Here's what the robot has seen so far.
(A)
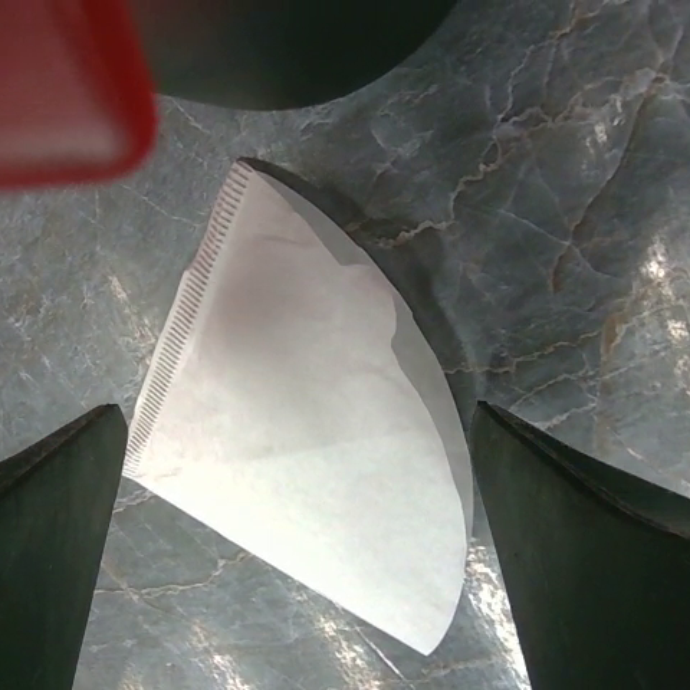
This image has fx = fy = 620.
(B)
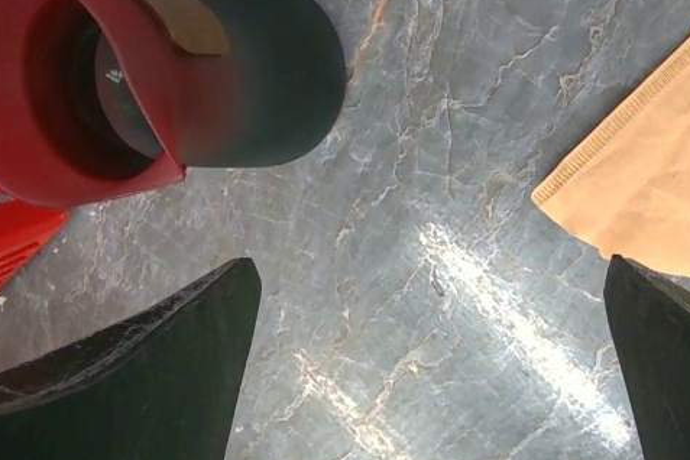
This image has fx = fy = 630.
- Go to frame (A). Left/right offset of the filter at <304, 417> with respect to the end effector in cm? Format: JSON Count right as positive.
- {"right_cm": 0.2}
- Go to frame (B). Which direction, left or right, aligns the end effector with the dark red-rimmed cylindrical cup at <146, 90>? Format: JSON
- {"value": "left"}
